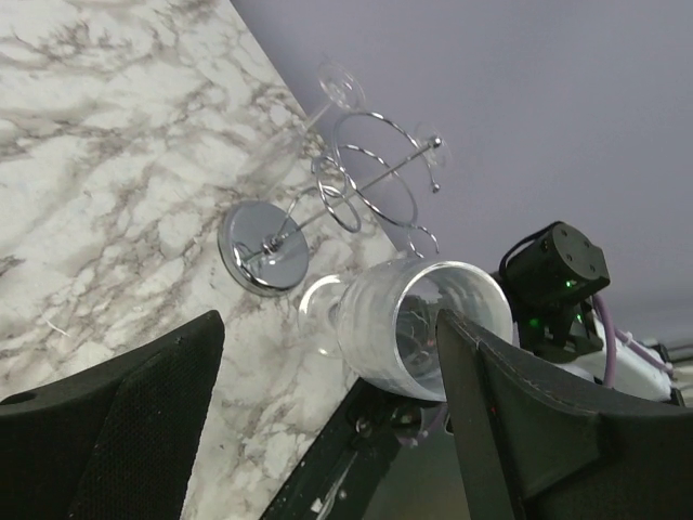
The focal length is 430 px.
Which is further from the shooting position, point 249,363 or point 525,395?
point 249,363

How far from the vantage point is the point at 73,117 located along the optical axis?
0.503 meters

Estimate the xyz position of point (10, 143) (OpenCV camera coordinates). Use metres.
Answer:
(-0.362, -0.130, 0.447)

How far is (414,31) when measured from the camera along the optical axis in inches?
27.97

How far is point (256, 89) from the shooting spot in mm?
751

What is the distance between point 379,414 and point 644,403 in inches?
24.93

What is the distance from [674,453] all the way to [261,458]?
534 millimetres

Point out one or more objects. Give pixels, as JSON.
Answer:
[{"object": "bowl", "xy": [416, 326]}]

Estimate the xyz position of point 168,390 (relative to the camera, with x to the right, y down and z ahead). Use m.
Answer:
(-0.043, 0.030, 0.101)

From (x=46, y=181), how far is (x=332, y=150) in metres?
0.504

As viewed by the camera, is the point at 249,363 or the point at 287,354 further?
the point at 287,354

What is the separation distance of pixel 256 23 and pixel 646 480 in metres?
0.960

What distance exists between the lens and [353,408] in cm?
63.4

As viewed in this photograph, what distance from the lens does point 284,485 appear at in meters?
0.522

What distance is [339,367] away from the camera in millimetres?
653

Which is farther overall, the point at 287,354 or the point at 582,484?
the point at 287,354

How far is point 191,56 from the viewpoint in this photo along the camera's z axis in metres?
0.670

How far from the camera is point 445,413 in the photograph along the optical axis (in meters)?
0.781
